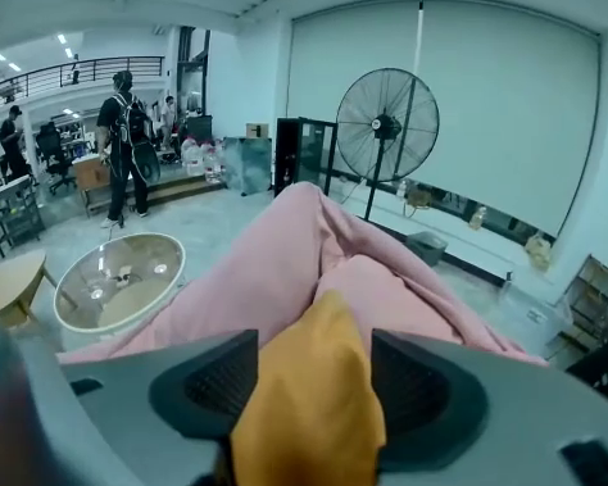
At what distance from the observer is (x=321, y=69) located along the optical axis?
184.2cm

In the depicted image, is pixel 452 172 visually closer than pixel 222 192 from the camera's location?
Yes

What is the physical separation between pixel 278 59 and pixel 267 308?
3083mm

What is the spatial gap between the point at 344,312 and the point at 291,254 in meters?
0.10

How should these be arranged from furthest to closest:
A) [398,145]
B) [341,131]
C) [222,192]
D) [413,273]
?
[222,192], [341,131], [398,145], [413,273]

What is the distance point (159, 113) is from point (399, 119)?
4.61m

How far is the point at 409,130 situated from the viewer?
1.02 meters

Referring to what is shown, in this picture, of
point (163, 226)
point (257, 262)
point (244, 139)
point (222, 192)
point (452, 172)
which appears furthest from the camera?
point (222, 192)

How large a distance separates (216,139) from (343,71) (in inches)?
100.06

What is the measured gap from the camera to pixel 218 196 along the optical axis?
2564mm

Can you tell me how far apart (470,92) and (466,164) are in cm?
65.6

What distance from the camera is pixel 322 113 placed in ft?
6.89

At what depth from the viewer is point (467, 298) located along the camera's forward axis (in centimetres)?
120.9

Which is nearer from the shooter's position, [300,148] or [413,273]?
[413,273]

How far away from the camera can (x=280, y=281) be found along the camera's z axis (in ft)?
0.74

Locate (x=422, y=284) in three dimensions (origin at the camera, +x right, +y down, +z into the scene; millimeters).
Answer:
(105, 37, 152)

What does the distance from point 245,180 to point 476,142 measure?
268.6cm

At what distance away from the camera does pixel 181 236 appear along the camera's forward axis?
1.71 m

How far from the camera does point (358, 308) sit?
15.7cm

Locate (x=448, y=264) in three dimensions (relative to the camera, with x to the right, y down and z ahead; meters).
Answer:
(1.379, 0.222, 1.573)

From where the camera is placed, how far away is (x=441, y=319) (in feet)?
0.42

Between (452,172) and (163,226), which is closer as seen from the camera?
(452,172)

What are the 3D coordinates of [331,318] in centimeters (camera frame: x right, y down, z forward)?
(2.0, 5.6, 13.7)
